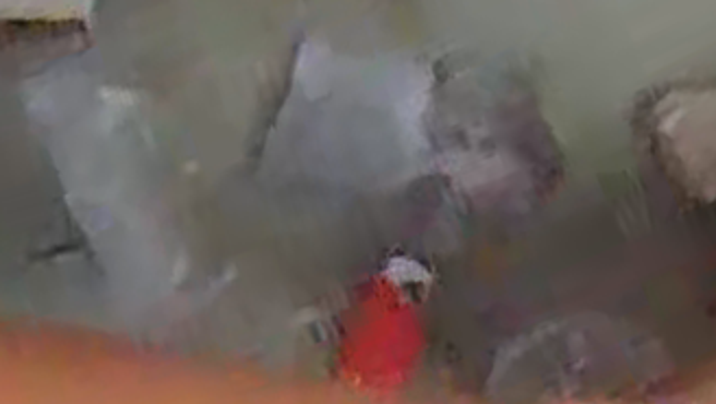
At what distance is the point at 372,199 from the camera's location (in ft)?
2.549

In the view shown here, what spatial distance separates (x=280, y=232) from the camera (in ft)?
2.565

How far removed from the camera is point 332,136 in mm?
795

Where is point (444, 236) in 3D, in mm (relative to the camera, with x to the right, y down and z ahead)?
(40, 16, 764)

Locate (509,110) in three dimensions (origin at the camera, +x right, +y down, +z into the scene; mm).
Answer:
(73, -44, 790)

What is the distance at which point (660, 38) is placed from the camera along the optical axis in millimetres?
934

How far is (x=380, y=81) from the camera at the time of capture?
31.79 inches

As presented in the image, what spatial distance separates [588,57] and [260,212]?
242 mm

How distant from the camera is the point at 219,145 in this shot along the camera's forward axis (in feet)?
2.634

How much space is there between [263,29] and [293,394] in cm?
46.2

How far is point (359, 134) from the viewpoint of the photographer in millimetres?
793

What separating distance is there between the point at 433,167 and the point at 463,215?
28mm

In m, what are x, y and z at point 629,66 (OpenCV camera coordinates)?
(0.154, -0.077, 0.937)

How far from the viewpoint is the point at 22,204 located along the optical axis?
0.803 metres

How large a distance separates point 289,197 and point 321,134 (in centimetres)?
3.6

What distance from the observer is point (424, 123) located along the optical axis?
31.09 inches
